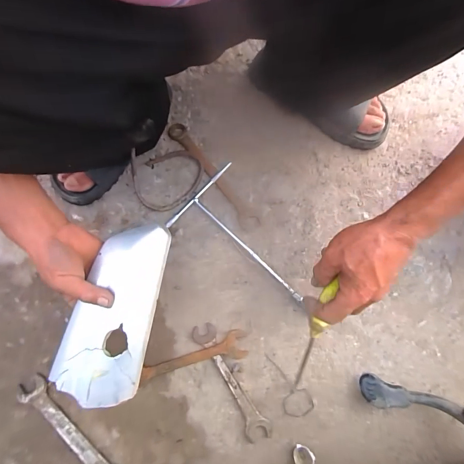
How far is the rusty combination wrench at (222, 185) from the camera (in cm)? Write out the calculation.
Edges: (172, 124), (254, 225)
Physical span across the view: about 23.9 cm
Apparent span = sqrt((254 - 172)^2 + (225 - 124)^2) = 130 px
Focal length: about 290 px
Distance from the camera = focal length * physical span / apparent span = 290 * 23.9 / 130 = 53.3 cm
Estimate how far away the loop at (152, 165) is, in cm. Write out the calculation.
Edges: (131, 174), (202, 174)
Physical span across the view: about 12.6 cm
Apparent span = 202 - 131 = 71 px
Distance from the camera = focal length * physical span / apparent span = 290 * 12.6 / 71 = 51.5 cm
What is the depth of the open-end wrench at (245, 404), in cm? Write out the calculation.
Edges: (197, 326), (259, 439)
Physical span across the view: about 20.4 cm
Apparent span = sqrt((259 - 197)^2 + (439 - 326)^2) = 129 px
Distance from the camera = focal length * physical span / apparent span = 290 * 20.4 / 129 = 45.9 cm
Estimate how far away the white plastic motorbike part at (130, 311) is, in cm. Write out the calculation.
Edges: (145, 225), (85, 408)
Physical span across the view: about 24.7 cm
Apparent span = sqrt((145 - 85)^2 + (408 - 225)^2) = 193 px
Distance from the camera = focal length * physical span / apparent span = 290 * 24.7 / 193 = 37.1 cm
